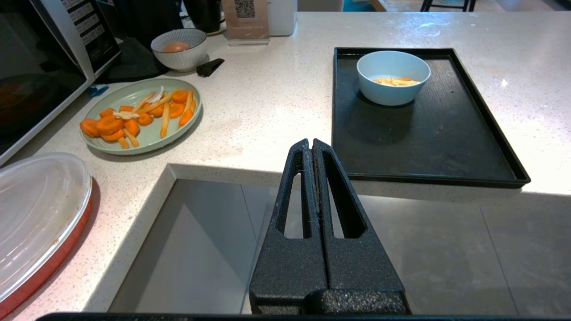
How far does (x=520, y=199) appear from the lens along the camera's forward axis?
39.2 centimetres

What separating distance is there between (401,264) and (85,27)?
47.71 inches

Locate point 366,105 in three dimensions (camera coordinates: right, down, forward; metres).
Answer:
(0.143, -0.104, 0.507)

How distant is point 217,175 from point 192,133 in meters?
0.10

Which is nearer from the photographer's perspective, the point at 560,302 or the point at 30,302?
the point at 30,302

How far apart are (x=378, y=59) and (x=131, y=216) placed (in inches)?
19.07

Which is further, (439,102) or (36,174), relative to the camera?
(439,102)

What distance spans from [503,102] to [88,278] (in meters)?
0.68

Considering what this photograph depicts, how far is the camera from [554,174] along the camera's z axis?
15.66 inches

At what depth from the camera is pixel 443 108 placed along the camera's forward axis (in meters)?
0.49

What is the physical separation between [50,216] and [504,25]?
976 mm

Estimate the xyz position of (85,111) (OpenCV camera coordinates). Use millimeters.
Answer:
(-377, -102, 541)

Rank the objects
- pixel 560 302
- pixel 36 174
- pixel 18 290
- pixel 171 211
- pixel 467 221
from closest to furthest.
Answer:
pixel 18 290 < pixel 36 174 < pixel 171 211 < pixel 560 302 < pixel 467 221

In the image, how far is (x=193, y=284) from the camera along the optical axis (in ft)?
1.97

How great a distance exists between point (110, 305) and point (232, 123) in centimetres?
30.9

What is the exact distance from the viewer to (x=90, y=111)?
0.50 meters

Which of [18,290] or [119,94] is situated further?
[119,94]

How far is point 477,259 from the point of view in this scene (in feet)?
3.69

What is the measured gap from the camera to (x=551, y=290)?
3.381 feet

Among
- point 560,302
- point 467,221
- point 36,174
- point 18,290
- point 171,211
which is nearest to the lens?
point 18,290

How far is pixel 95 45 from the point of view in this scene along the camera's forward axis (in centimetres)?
55.3

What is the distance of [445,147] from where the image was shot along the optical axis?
43.1 centimetres

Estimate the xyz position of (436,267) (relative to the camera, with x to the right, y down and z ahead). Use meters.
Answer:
(0.590, 0.399, 1.113)
